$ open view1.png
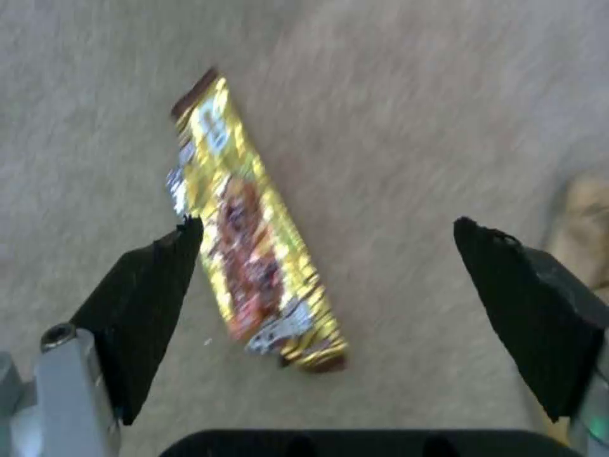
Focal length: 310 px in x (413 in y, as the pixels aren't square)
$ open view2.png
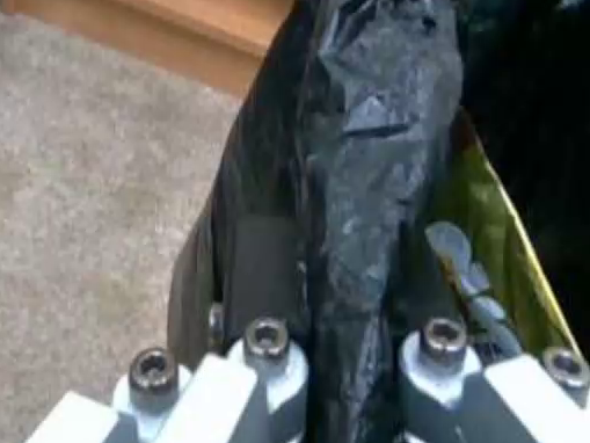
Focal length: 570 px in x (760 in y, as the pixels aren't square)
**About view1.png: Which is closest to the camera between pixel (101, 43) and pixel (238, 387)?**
pixel (238, 387)

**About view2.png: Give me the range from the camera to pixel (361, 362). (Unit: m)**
0.091

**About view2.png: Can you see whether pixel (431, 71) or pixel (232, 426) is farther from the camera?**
pixel (431, 71)

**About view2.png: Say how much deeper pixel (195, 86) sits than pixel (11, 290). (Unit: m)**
0.237

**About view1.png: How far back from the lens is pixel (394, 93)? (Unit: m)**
0.291

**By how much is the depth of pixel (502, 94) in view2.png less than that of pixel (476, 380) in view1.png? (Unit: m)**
0.035

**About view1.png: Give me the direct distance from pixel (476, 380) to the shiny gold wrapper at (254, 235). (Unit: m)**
0.200

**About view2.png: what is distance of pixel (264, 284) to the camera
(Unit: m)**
0.104

